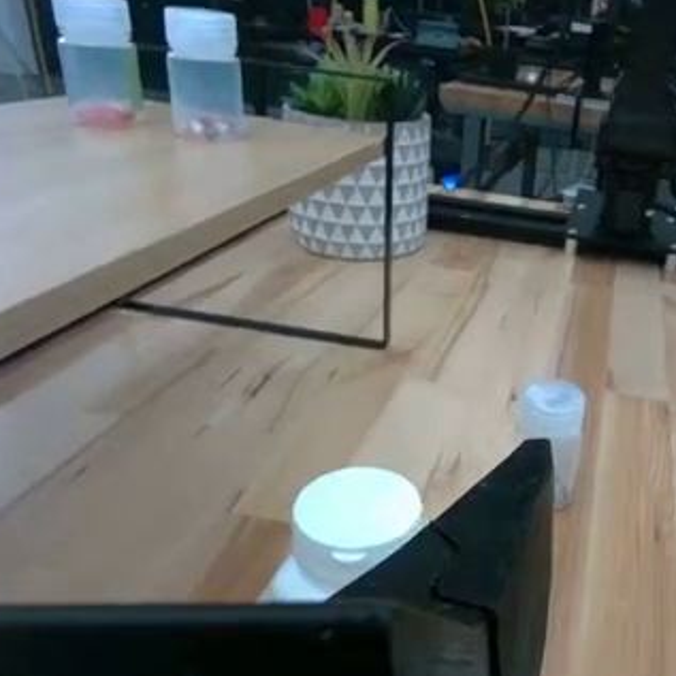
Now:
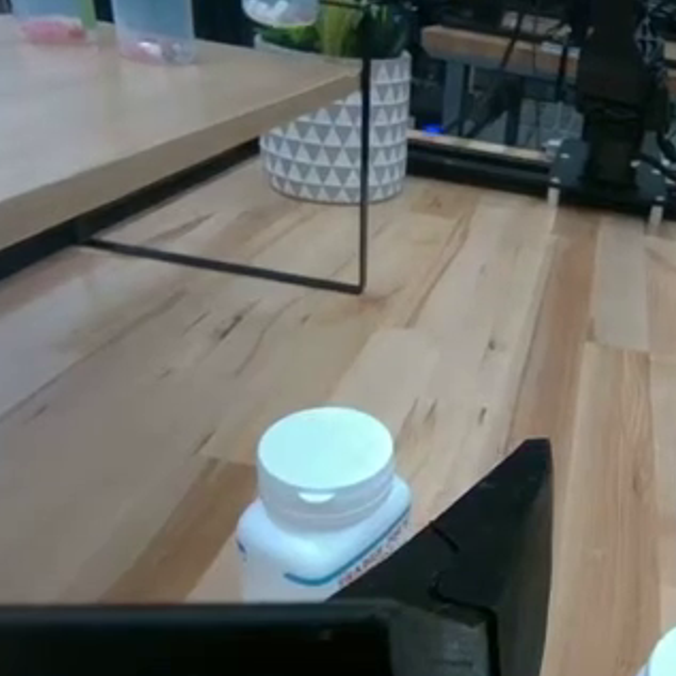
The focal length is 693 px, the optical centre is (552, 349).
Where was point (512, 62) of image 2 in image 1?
[528, 115]
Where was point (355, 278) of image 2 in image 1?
[379, 333]
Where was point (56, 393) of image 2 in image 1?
[96, 453]
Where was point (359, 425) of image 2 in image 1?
[388, 484]
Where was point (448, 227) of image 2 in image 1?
[469, 279]
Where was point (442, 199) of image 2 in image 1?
[462, 252]
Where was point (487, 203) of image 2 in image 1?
[506, 255]
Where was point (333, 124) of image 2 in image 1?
[357, 185]
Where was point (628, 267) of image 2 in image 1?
[645, 315]
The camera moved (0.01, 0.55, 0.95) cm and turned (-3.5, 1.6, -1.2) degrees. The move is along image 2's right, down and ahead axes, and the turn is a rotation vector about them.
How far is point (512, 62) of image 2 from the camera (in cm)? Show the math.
In image 1: (528, 115)
Lens distortion: small
Corrected for the turn = (528, 115) rotated by (3.5, -1.6, 1.2) degrees = (513, 66)
Shift in y = 66 - 62 = 4 px, too small to triangulate
Depth by eye ≈ 197.3 cm
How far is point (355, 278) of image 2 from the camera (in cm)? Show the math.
In image 1: (379, 333)
Lens distortion: small
Corrected for the turn = (379, 333) rotated by (3.5, -1.6, 1.2) degrees = (358, 286)
Shift in y = 286 - 278 = 8 px, too small to triangulate
Depth by eye ≈ 49.6 cm
